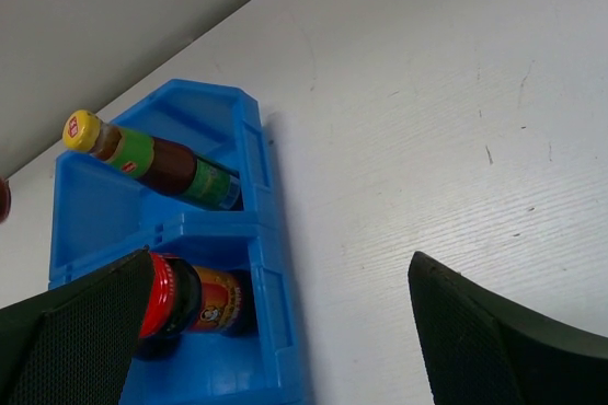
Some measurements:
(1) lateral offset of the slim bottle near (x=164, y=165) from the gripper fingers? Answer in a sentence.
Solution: The left/right gap between the gripper fingers and the slim bottle near (x=164, y=165) measures 11.4 cm to the left.
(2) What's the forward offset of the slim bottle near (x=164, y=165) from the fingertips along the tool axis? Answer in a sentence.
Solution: Along where the gripper points, the separation between its tips and the slim bottle near (x=164, y=165) is 19.1 cm.
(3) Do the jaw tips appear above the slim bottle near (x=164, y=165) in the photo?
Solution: No.
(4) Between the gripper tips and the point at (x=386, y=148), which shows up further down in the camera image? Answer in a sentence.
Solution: The gripper tips are further down in the camera image.
